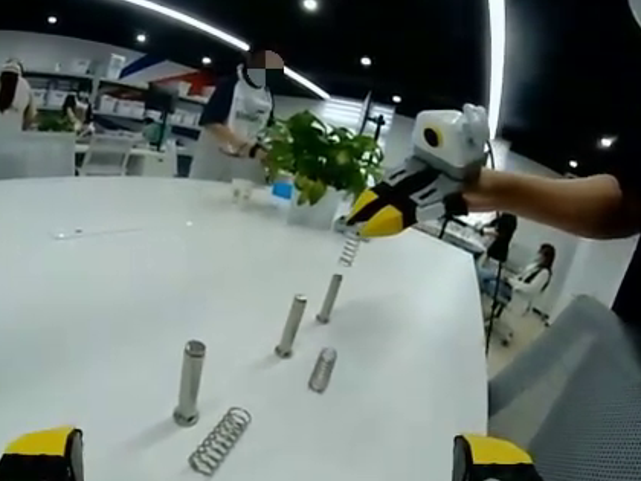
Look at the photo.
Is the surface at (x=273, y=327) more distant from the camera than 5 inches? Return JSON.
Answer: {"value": true}
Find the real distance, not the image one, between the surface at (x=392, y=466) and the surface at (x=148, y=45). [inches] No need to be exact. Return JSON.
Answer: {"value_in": 224}
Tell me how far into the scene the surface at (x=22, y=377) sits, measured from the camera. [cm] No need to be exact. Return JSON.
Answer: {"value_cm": 13}
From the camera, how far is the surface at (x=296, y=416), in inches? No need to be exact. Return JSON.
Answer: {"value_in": 8}
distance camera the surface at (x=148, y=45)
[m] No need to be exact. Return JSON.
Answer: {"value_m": 3.92}
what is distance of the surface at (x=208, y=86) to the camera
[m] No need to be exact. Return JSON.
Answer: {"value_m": 5.05}
